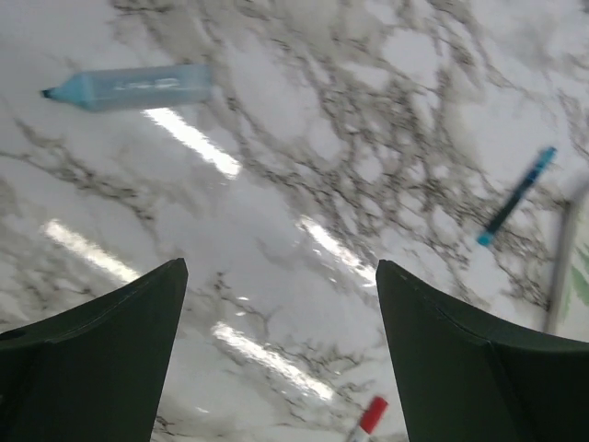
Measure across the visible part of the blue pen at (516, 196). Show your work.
True size: about 11.7 cm
Edge pixels: (481, 244), (553, 147)
Size in the image = sqrt((553 - 481)^2 + (244 - 147)^2) = 121 px
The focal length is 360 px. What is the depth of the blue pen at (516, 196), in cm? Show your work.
Distance from the camera = focal length * true size / size in the image = 360 * 11.7 / 121 = 34.8 cm
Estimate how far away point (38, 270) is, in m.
0.240
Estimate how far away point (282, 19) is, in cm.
26.1
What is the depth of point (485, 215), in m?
0.331
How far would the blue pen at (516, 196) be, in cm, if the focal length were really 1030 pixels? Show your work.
Distance from the camera = focal length * true size / size in the image = 1030 * 11.7 / 121 = 99.6 cm
